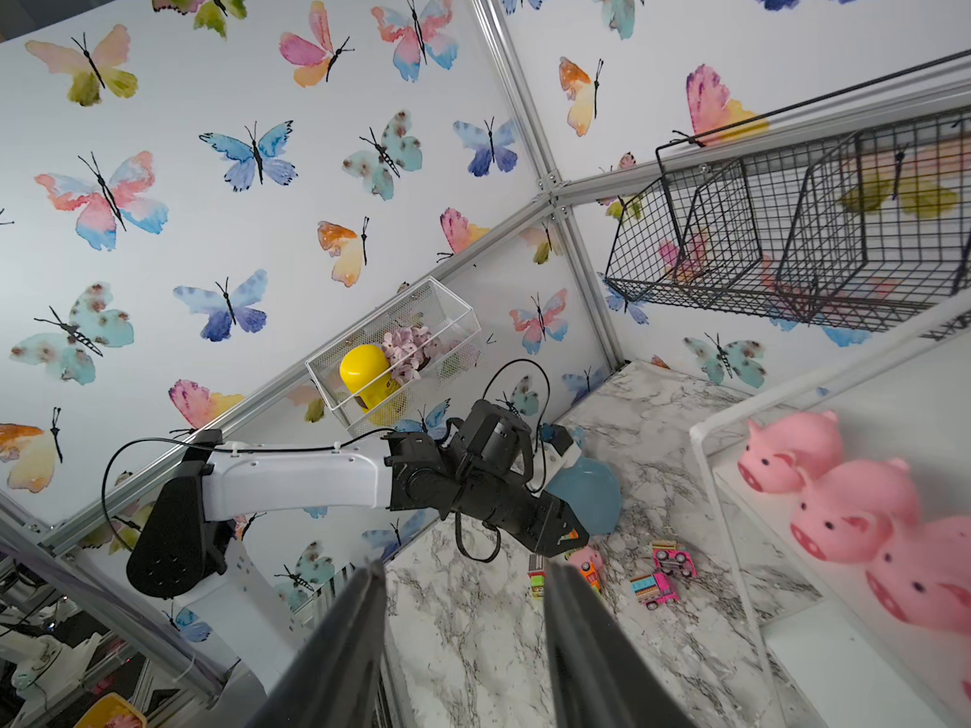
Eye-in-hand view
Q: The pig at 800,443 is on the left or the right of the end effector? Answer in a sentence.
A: Relative to the end effector, the pig at 800,443 falls on the right.
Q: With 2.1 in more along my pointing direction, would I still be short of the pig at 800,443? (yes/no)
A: Yes.
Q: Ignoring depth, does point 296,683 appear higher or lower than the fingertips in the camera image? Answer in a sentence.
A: Point 296,683 is lower in the camera image.
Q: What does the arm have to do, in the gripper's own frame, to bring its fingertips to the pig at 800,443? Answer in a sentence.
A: Measured from the fingertips in the tool frame, the pig at 800,443 lies 6.7 in right, 1.4 in down and 4.0 in forward.
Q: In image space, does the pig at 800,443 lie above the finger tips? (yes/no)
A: Yes.
